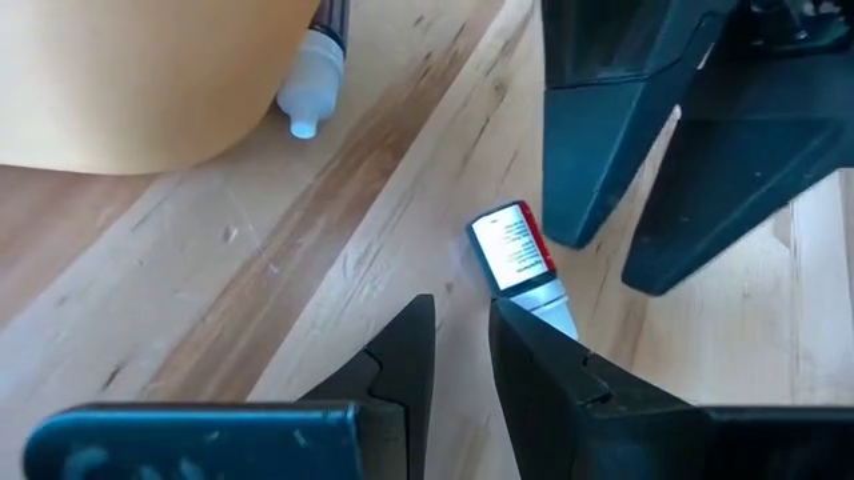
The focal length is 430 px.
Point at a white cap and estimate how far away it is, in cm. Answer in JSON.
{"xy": [307, 98], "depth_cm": 10.6}
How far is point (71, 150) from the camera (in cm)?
7.9
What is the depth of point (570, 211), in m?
0.095
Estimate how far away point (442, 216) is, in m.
0.127
